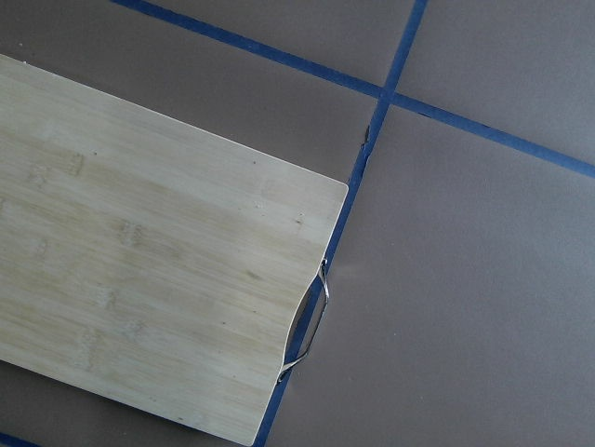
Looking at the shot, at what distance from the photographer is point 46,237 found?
360mm

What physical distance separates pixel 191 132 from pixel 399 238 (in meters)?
0.201

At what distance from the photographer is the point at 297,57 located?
1.206ft

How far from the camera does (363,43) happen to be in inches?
14.49

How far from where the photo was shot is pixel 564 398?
389mm

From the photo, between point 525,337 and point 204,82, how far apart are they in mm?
360

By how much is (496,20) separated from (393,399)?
0.343 metres

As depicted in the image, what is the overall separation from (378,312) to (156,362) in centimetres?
19.7

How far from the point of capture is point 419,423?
38.6cm

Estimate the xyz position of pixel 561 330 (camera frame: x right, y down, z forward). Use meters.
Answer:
(0.237, 0.097, 0.386)

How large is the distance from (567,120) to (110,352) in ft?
1.460

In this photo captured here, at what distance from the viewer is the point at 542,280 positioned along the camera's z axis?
1.256 ft

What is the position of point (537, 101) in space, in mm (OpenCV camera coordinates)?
(209, -105, 375)

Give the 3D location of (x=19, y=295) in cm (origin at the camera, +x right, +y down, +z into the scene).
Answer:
(-23.5, 6.2, 36.2)

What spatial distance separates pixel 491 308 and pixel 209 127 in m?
0.294

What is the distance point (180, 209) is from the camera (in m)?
0.362

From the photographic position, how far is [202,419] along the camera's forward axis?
0.374m

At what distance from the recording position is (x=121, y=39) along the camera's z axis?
36.2 centimetres
